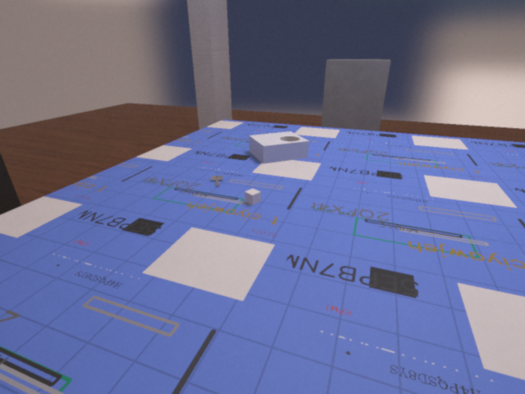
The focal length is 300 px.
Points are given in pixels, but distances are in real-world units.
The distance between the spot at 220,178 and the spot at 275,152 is 151 millimetres.
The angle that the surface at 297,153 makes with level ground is 90°.
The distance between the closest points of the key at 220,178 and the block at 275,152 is 113 millimetres.
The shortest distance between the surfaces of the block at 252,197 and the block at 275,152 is 172 millimetres.
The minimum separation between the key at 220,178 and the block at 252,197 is 79 millimetres.
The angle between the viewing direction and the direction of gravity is 64°.
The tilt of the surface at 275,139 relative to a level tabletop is 0°.
